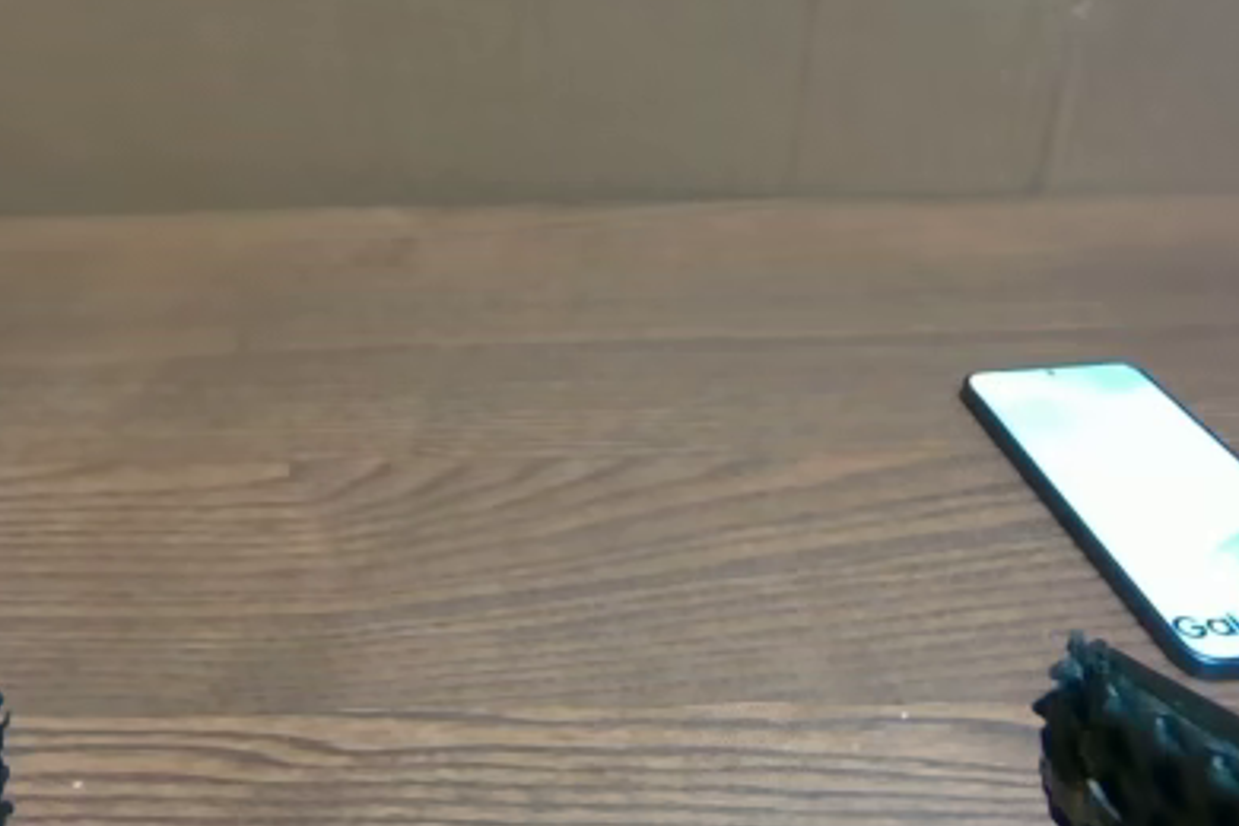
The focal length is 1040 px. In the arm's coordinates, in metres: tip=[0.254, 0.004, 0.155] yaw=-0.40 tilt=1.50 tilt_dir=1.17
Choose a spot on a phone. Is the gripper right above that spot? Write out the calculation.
Phone: at (1237, 579)
Going straight down, the gripper lands: below the picture
Offset right in the picture ~ 0.234 m
Offset up in the picture ~ 0.177 m
Picture right, in the arm's axes = (cos(yaw), sin(yaw)) = (cos(-0.40), sin(-0.40)) = (0.921, -0.389)
Picture up, in the arm's axes = (-sin(yaw), cos(yaw)) = (0.389, 0.921)
Move = offset right * picture right + offset up * picture up = 0.234 * (0.921, -0.389) + 0.177 * (0.389, 0.921) = (0.284, 0.072) m
Goal = tip + move = (0.254, 0.004) + (0.284, 0.072) = (0.538, 0.076) m
Length of the move = sqrt(0.284**2 + 0.072**2) = 0.293 m
Lined up (within 0.02 m)? 0.293 >= 0.02, so no
